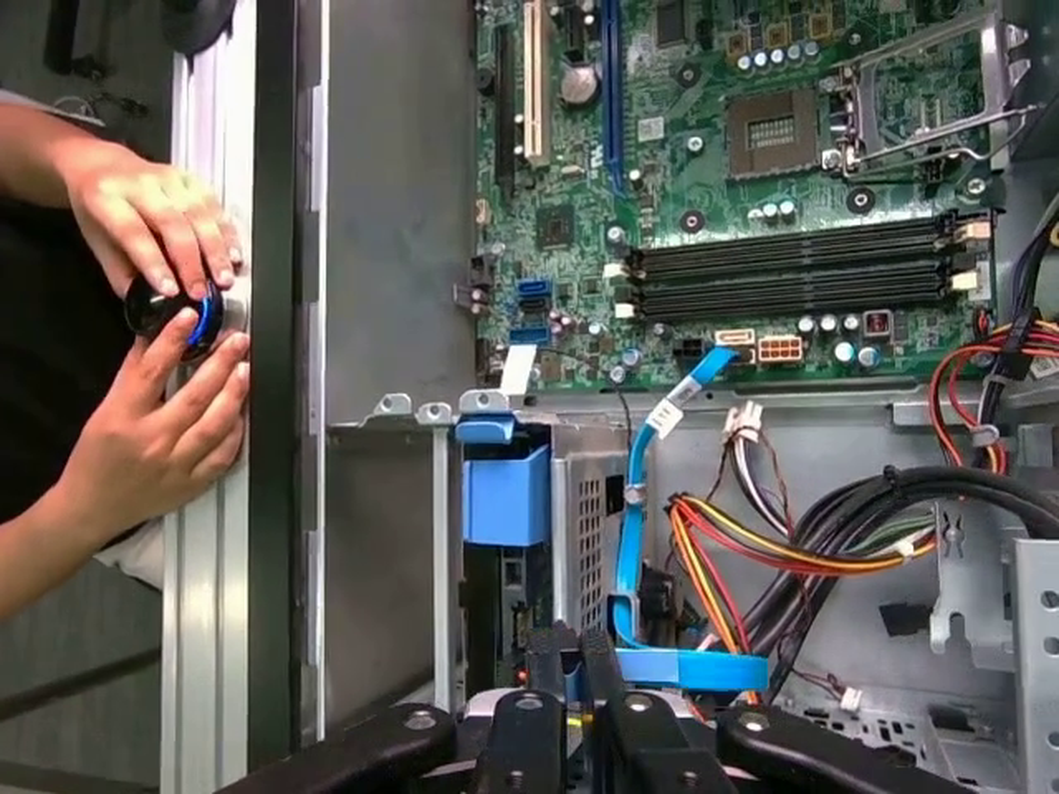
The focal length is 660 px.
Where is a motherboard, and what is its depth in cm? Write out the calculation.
Pixel: (712, 172)
Edges: (479, 195), (993, 195)
Size in pixels = 993 − 479 = 514 px
Real size ≈ 24.5 cm
Depth = focal length × real size ÷ size in pixels = 660 × 24.5 ÷ 514 = 31.5 cm
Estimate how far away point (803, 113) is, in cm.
30.0
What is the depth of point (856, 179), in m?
0.292
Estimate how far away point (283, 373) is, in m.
0.217
